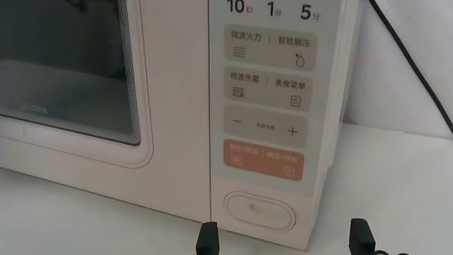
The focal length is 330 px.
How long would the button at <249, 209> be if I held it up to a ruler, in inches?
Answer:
Probably 2.2 inches.
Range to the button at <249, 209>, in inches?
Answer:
9.9 inches.
